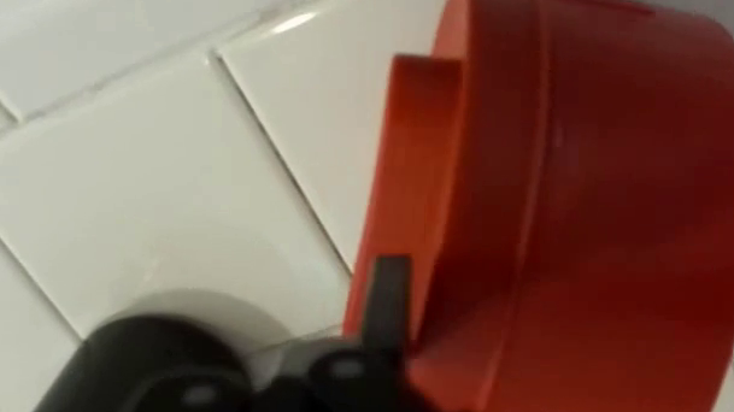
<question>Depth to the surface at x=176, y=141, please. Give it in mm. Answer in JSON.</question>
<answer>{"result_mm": 299}</answer>
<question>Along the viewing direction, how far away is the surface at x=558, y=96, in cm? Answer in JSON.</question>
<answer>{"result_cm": 16.6}</answer>
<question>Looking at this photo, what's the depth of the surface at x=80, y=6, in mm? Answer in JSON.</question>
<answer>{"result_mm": 279}</answer>
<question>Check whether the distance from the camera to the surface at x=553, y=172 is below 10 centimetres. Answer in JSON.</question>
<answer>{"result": false}</answer>
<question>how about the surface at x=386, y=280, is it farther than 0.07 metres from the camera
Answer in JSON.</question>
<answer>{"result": true}</answer>
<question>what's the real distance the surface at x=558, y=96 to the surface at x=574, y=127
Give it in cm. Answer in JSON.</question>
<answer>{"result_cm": 0.7}</answer>
